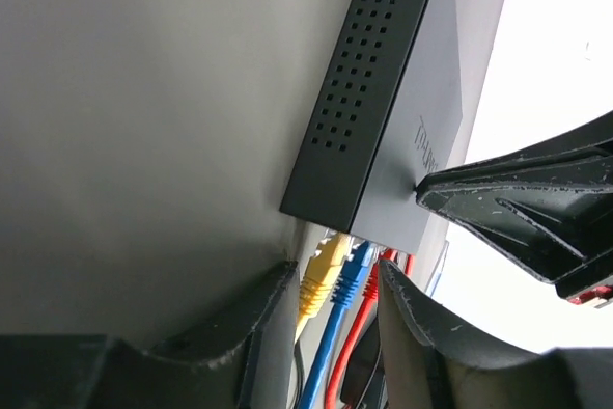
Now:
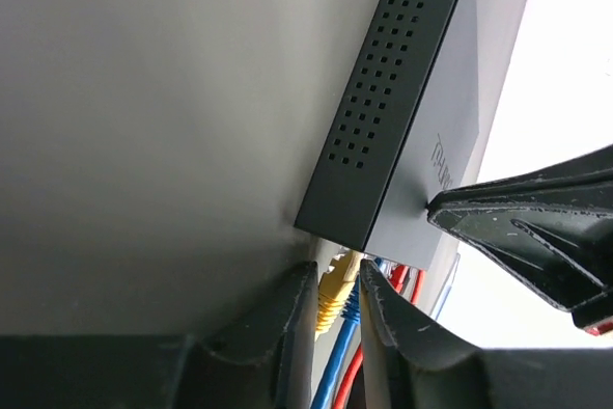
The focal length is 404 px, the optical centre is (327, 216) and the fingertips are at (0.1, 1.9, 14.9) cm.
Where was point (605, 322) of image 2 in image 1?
[585, 291]
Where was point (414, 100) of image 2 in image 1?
[394, 81]
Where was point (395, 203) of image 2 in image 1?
[381, 186]
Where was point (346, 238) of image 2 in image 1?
[332, 221]
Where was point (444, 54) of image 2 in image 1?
[423, 35]
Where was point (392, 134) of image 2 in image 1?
[374, 116]
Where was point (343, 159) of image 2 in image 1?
[326, 142]
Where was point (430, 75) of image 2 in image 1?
[410, 56]
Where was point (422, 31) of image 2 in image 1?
[400, 13]
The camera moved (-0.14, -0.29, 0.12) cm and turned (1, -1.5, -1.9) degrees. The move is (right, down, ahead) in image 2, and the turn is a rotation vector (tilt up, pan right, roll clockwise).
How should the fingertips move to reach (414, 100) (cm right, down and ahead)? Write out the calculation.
Same point in image 1: (394, 81)
Lens distortion: small
With the camera's turn undone = (394, 81) rotated by (-1, 1.5, 1.9) degrees = (409, 91)
Shift in y = 91 - 100 = -9 px, too small to triangulate
Estimated depth: about 13.8 cm
Right of the camera = (x - centre x) * depth / focal length = (414 - 327) * 13.8 / 404 = 3.0 cm
Down from the camera = (y - centre y) * depth / focal length = (100 - 216) * 13.8 / 404 = -4.0 cm
From the fingertips = (right, down, depth) - fingertips = (3.0, -4.0, 13.8) - (0.1, 1.9, 14.9) = (2.9, -5.9, -1.1) cm
Between the fingers? no
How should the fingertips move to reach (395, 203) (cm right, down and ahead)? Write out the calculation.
Same point in image 1: (381, 186)
Lens distortion: small
With the camera's turn undone = (381, 186) rotated by (-1, 1.5, 1.9) degrees = (393, 195)
Shift in y = 195 - 203 = -8 px, too small to triangulate
Estimated depth: about 14.7 cm
Right of the camera = (x - centre x) * depth / focal length = (395 - 327) * 14.7 / 404 = 2.5 cm
Down from the camera = (y - centre y) * depth / focal length = (203 - 216) * 14.7 / 404 = -0.5 cm
From the fingertips = (right, down, depth) - fingertips = (2.5, -0.5, 14.7) - (0.1, 1.9, 14.9) = (2.4, -2.4, -0.2) cm
Between the fingers? no
